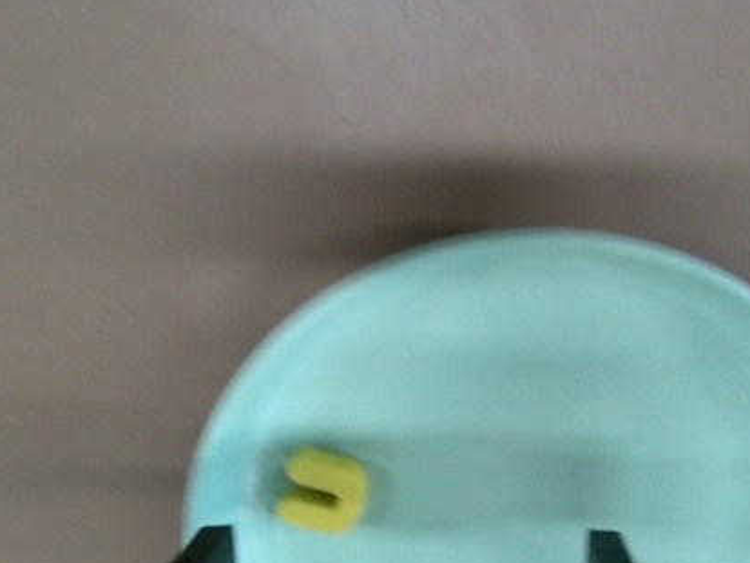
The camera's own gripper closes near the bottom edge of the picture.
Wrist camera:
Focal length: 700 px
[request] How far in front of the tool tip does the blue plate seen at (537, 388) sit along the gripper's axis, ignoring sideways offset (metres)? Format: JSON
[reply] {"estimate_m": 0.047}
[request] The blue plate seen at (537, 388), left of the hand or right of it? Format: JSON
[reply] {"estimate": "right"}
